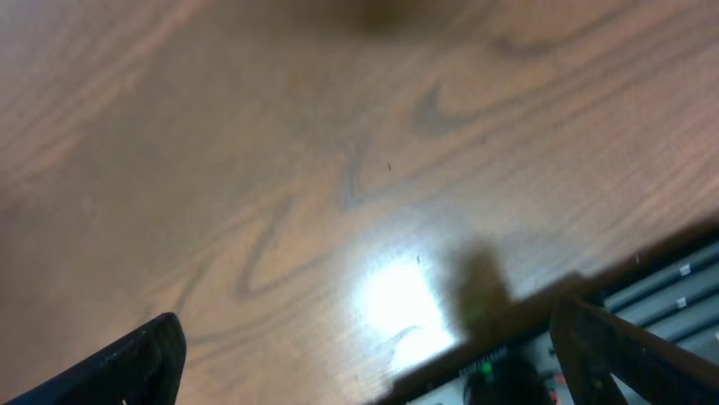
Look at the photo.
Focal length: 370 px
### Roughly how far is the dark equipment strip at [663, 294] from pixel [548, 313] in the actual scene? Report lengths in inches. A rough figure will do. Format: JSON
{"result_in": 3}

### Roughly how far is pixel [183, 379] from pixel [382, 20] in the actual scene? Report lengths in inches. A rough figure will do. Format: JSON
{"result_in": 16}

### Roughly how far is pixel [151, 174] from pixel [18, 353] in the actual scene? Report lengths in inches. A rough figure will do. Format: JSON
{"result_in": 11}

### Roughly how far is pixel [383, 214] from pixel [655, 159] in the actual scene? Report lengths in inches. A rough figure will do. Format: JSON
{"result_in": 8}

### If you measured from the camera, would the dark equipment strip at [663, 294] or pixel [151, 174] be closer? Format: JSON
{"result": "dark equipment strip at [663, 294]"}

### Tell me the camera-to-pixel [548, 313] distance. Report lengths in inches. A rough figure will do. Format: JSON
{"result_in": 12}

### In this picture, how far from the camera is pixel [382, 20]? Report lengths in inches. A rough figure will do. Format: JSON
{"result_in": 12}

